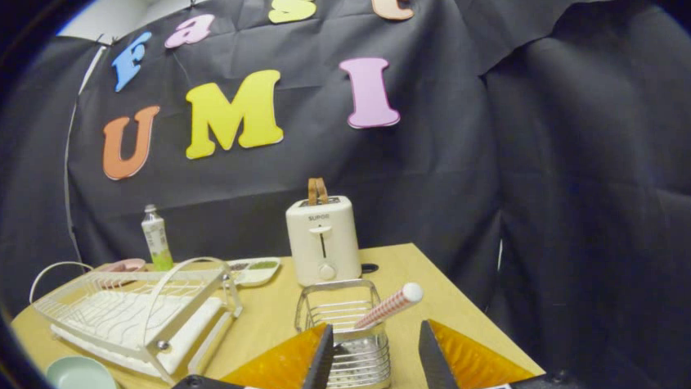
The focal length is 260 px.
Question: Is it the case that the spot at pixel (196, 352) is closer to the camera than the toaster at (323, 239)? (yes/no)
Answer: yes

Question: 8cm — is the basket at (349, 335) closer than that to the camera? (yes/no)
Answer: no

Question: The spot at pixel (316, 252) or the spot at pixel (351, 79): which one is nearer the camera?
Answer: the spot at pixel (316, 252)

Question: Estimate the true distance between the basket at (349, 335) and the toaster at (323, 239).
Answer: 26.8cm

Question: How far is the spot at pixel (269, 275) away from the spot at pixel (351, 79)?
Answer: 70.5cm

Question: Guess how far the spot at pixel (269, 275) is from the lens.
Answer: 52.5cm

